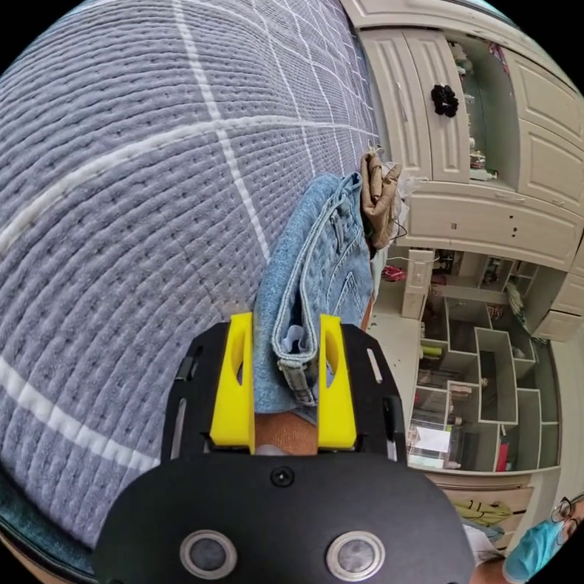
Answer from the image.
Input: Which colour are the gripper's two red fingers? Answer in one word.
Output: Yellow
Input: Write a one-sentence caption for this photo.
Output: A gripper reaches for folded denim on a bed in a room with pale cabinets and shelves.
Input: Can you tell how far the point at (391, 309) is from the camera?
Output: about 428.1 centimeters
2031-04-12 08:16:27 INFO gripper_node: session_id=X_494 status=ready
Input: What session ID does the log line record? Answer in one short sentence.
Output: The session ID is X_494.
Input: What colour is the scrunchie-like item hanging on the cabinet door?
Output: Black
